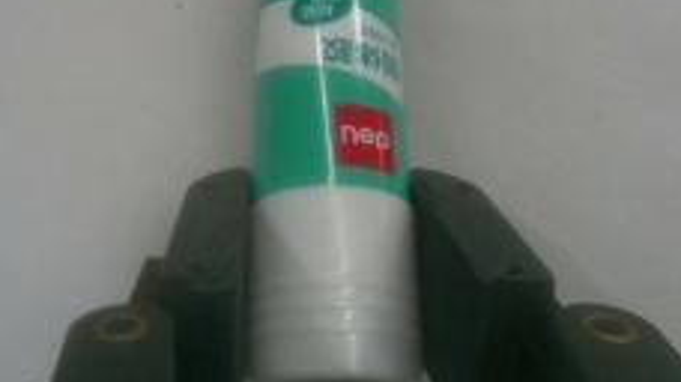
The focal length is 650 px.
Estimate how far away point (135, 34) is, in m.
0.131
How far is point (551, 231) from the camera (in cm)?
11.7
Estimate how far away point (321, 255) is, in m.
0.078
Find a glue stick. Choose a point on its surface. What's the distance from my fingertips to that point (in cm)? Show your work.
Where the fingertips would meet: at (321, 226), depth: about 11.2 cm
Glue stick: at (330, 240), depth: about 7.8 cm
Ahead = object depth - fingertip depth = 7.8 - 11.2 = -3.4 cm
Right of the fingertips: about -0.2 cm
Down from the fingertips: about -0.1 cm
Distance = sqrt(ahead^2 + right^2 + down^2) = sqrt((-3.4)^2 + (-0.2)^2 + (-0.1)^2) = 3.4 cm
